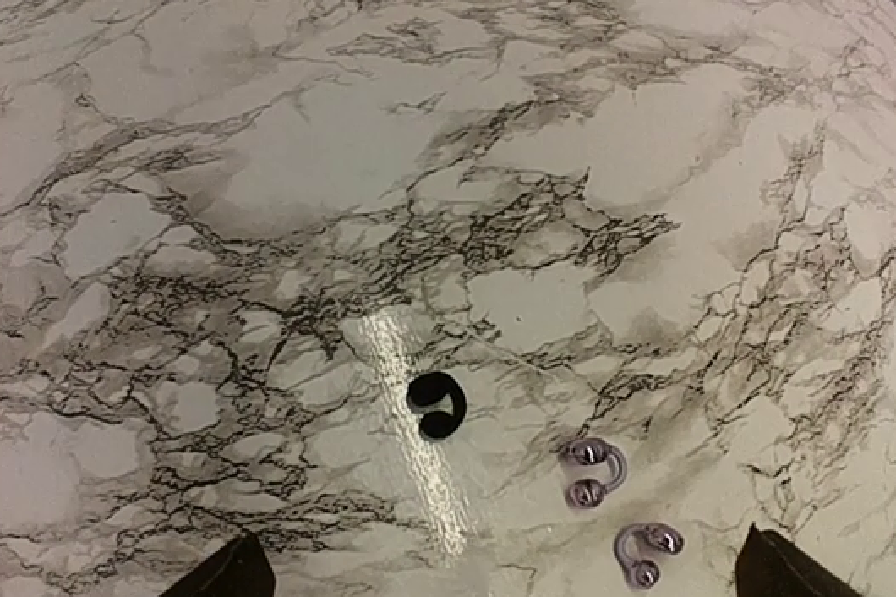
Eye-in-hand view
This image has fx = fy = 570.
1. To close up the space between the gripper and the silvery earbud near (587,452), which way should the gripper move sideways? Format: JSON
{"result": "right"}
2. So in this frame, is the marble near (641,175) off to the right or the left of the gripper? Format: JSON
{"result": "right"}
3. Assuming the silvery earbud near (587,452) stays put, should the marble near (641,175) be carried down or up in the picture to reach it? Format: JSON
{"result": "down"}
